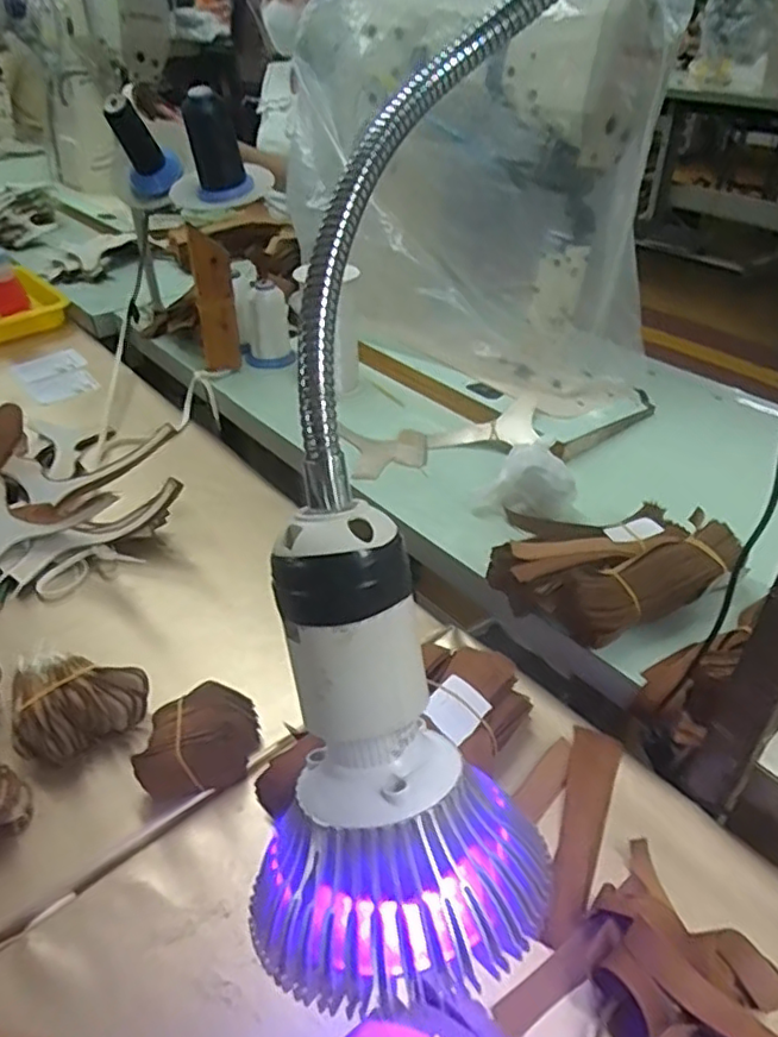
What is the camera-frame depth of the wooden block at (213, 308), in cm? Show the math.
Edge pixels: (199, 230), (219, 372)
Physical size across the line of sight ≈ 19.0 cm
Size in the image = √((219 − 199)² + (372 − 230)²) = 143 px
Focal length ≈ 710 px
Distance = focal length × physical size / size in the image = 710 × 19.0 / 143 = 94.3 cm
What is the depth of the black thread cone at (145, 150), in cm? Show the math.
Edge pixels: (120, 95), (158, 199)
Physical size across the line of sight ≈ 13.4 cm
Size in the image = √((158 − 120)² + (199 − 95)²) = 111 px
Distance = focal length × physical size / size in the image = 710 × 13.4 / 111 = 85.7 cm
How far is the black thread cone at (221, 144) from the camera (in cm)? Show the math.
Edge pixels: (202, 85), (228, 201)
Physical size across the line of sight ≈ 13.8 cm
Size in the image = √((228 − 202)² + (201 − 85)²) = 119 px
Distance = focal length × physical size / size in the image = 710 × 13.8 / 119 = 82.3 cm
